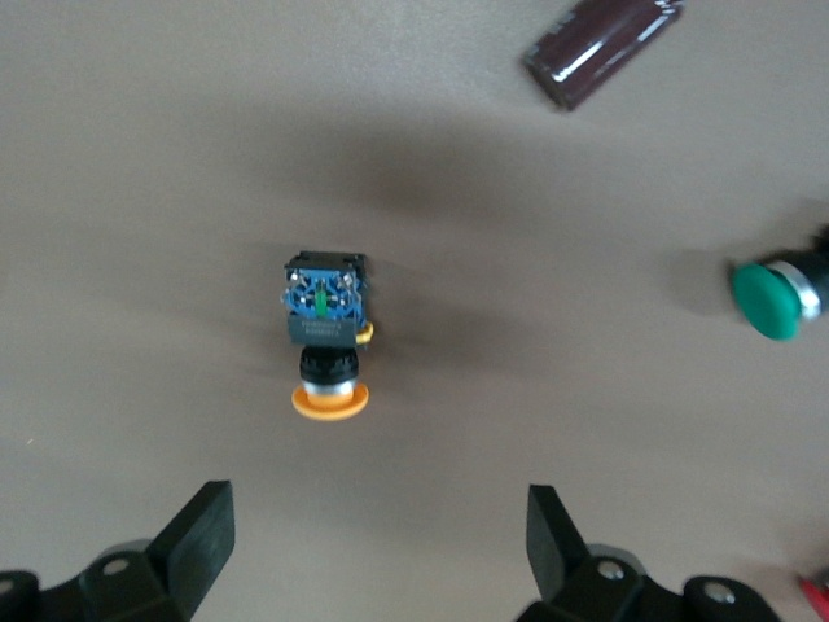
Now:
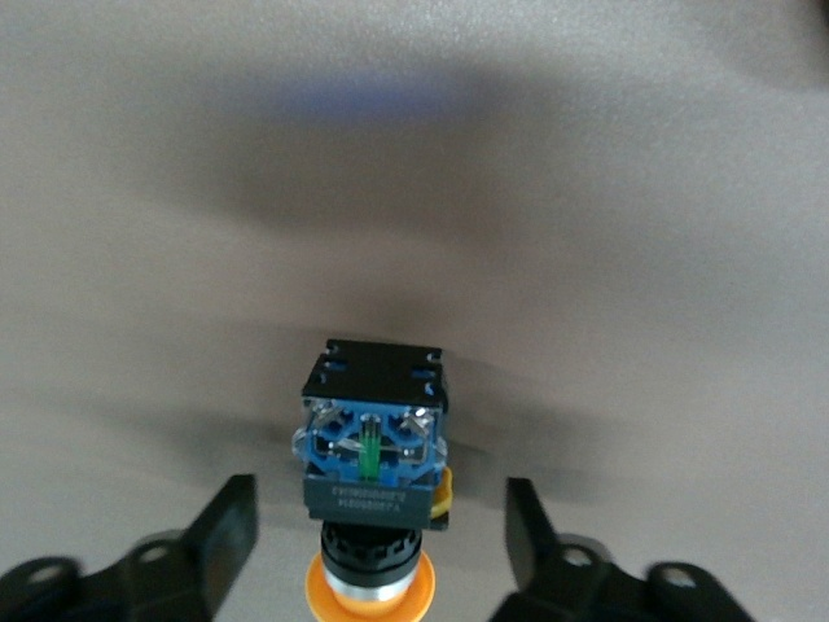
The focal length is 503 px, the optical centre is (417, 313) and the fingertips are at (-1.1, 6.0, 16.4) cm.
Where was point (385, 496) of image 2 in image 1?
[330, 326]
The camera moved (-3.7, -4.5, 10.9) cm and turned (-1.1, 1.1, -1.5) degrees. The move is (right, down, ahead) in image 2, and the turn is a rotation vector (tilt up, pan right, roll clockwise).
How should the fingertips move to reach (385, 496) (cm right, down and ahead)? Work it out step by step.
Match in image 1: (330, 326)
Lens distortion: small
Corrected for the turn = (330, 326) rotated by (1.1, -1.1, 1.5) degrees = (320, 314)
Parallax in y = 314 - 496 = -182 px
Pixels from centre = 314 - 313 = 1 px
Depth = (focal length * move down - pixels from centre * move ahead) / parallax = (503 * (-4.5) - 1 * 10.9) / (-182) = (-2263.5 - 10.9) / (-182) = -2274.4 / (-182) = 12.5 cm
Right of the camera = (x - centre x) * depth / focal length = (385 - 417) * 12.5 / 503 = -0.8 cm
Down from the camera = (y - centre y) * depth / focal length = (496 - 313) * 12.5 / 503 = 4.5 cm
Offset = (right, down, depth) - fingertips = (-0.8, 4.5, 12.5) - (-1.1, 6.0, 16.4) = (0.3, -1.5, -3.9) cm
Between the fingers? no
